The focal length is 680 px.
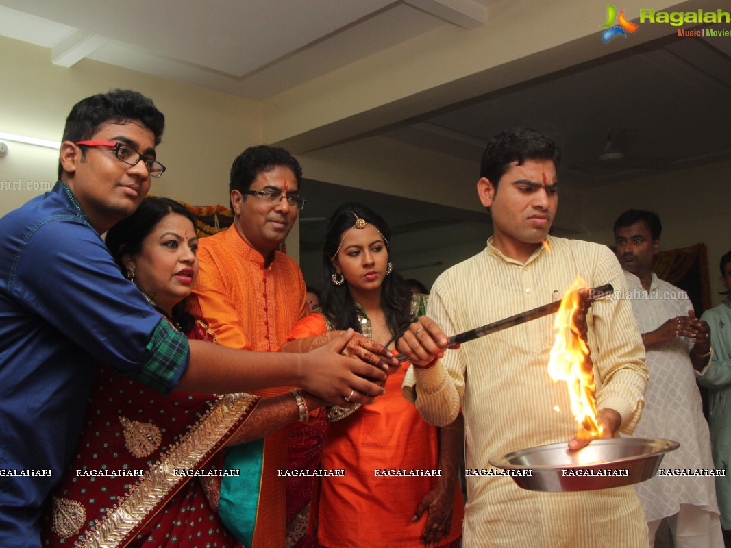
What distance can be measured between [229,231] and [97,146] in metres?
1.36

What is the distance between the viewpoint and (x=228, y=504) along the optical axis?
1.92 m

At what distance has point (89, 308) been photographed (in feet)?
4.92

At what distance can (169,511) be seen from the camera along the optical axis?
1835 millimetres

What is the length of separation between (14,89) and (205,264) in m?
2.96

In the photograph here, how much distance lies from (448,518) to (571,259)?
3.76ft

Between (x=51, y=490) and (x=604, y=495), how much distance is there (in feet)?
4.82

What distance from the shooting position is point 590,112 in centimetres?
509

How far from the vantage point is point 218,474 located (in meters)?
1.97

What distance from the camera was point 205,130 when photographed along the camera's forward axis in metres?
5.83

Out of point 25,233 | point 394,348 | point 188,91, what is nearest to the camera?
point 25,233

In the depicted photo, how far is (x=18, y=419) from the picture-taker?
4.94 ft

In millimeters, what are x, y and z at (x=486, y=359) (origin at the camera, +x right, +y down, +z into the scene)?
(371, 261, 2087)

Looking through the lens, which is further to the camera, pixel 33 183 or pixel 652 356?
pixel 33 183

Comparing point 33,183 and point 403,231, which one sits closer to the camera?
point 33,183

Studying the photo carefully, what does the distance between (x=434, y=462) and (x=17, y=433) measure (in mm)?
1666

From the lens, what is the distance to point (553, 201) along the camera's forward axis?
2150 millimetres

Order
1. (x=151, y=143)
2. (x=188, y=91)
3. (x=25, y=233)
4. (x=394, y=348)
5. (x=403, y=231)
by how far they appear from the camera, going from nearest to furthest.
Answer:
(x=25, y=233) < (x=151, y=143) < (x=394, y=348) < (x=188, y=91) < (x=403, y=231)

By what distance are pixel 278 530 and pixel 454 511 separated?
2.74 feet

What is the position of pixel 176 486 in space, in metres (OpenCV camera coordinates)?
(-0.51, 0.58, 1.83)

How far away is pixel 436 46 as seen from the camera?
193 inches

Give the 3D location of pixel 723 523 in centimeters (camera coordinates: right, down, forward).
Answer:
(225, 157, 431)

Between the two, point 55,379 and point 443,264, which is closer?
point 55,379
